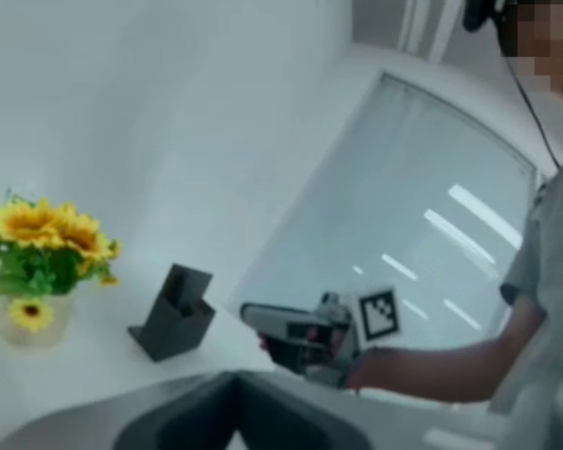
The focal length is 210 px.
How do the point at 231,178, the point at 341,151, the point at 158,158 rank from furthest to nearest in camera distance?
the point at 341,151 > the point at 231,178 > the point at 158,158

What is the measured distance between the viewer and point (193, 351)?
0.392 m

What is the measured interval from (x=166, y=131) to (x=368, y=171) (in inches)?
33.92

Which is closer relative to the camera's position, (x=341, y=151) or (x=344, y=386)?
(x=344, y=386)

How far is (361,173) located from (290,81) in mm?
526

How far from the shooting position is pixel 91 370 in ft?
0.547

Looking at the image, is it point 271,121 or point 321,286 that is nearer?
point 321,286

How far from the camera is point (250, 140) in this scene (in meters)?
0.913

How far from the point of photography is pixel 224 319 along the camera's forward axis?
0.729 meters

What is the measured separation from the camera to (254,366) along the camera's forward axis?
51.7 centimetres

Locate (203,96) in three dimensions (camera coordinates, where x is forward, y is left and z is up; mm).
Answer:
(608, 222, 410)

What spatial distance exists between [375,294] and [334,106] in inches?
45.95

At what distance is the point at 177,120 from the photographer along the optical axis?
1.871 feet

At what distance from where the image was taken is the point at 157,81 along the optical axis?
460 millimetres

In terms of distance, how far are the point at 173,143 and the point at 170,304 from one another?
494 millimetres

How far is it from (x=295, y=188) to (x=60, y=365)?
0.995 meters

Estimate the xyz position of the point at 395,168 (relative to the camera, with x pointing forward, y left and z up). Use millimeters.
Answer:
(1012, -540, 274)

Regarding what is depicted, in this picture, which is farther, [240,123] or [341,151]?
[341,151]

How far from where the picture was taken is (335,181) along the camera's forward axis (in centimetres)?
102.0

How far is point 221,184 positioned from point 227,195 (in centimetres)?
8.1

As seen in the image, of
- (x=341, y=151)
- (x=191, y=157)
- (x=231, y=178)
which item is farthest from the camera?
(x=341, y=151)

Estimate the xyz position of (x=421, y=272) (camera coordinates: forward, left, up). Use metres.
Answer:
(0.853, -0.596, -0.178)

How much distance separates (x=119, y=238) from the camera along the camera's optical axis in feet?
1.796
